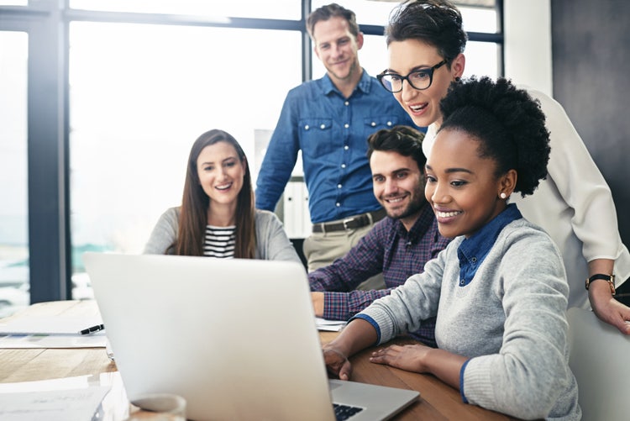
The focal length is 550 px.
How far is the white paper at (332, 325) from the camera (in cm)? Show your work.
Endpoints: (315, 320), (346, 324)
True size ≈ 8.3 cm
Size in the image = √((346 - 315)² + (324 - 320)²) = 31 px
Depth = focal length · true size / size in the image = 550 · 8.3 / 31 = 147.3 cm
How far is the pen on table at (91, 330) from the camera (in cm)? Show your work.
Endpoints: (79, 333), (104, 326)
True size ≈ 6.6 cm
Size in the image = √((104 - 79)² + (333 - 326)²) = 26 px
Depth = focal length · true size / size in the image = 550 · 6.6 / 26 = 139.6 cm
